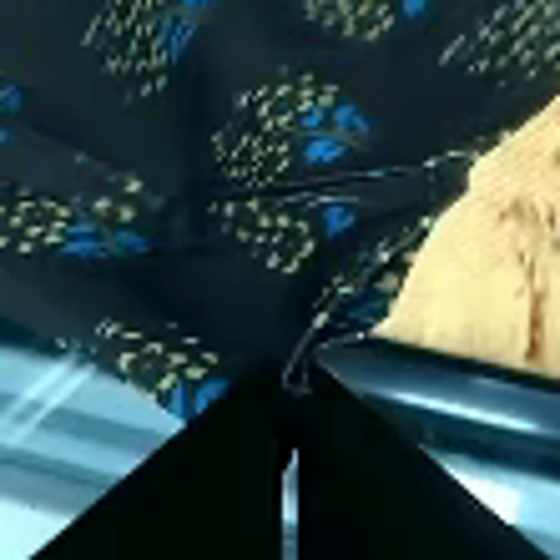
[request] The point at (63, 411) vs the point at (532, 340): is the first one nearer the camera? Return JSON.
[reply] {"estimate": false}
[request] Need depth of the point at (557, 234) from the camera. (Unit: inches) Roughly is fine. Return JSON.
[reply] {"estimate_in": 11}
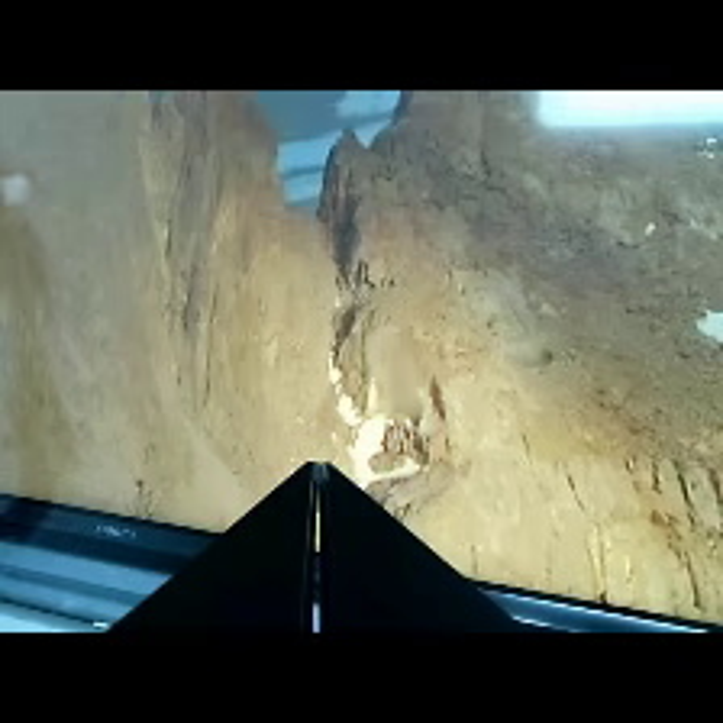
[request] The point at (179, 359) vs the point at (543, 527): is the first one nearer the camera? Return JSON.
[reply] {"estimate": false}
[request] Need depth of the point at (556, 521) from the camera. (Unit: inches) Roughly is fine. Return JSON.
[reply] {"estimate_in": 15}
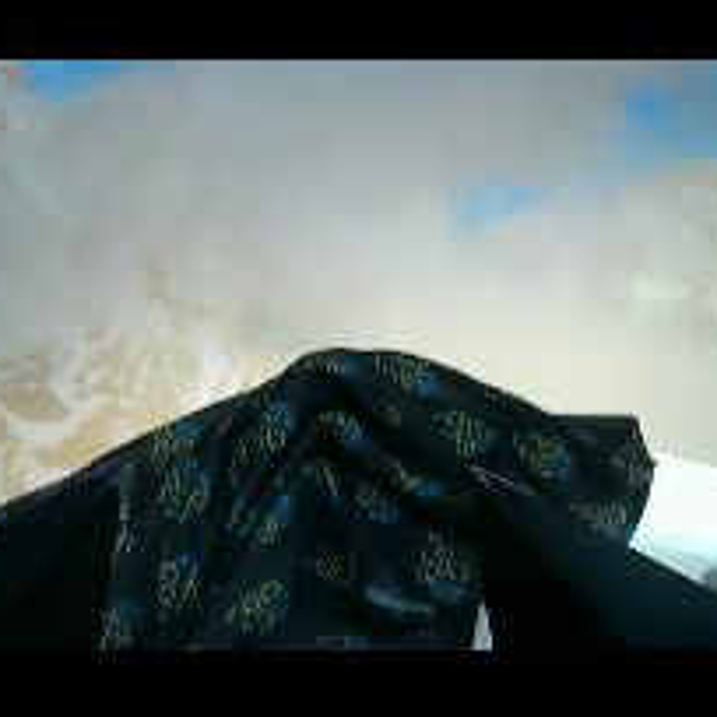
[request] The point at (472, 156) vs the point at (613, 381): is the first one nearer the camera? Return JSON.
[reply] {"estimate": false}
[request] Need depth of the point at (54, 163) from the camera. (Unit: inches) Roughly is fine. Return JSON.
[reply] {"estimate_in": 26}
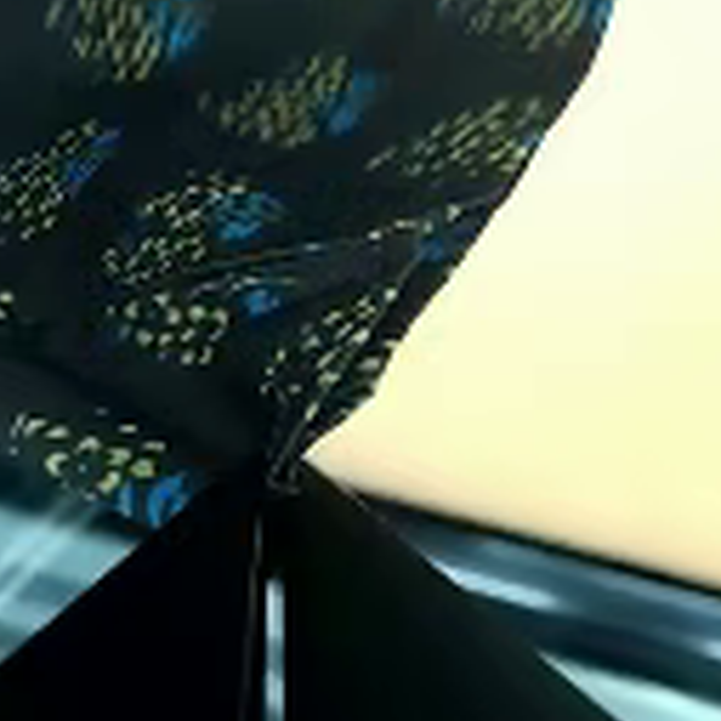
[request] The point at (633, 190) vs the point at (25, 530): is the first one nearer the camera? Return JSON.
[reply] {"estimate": true}
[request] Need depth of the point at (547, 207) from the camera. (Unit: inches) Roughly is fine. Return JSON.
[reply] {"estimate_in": 12}
